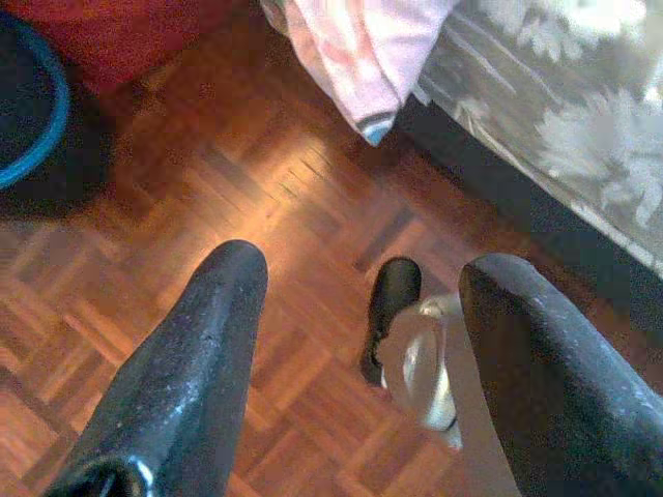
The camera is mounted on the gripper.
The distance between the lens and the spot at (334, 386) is 25.7 inches.
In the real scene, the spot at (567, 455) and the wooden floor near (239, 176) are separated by 24.8 inches, point to point.
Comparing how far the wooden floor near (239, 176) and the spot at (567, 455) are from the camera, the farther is the wooden floor near (239, 176).
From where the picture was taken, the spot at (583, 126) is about 11.7 inches away.
